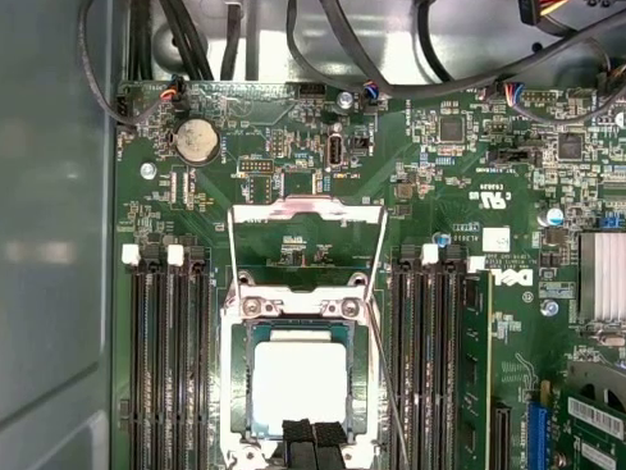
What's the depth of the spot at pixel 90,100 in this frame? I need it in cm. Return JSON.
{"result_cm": 21.6}

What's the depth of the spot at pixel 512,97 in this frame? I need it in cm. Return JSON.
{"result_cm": 23.3}

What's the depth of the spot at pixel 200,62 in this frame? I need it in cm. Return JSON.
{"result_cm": 25.4}

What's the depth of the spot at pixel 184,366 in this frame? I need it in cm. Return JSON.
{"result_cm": 23.7}

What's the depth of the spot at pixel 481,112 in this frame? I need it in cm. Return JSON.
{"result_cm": 25.2}

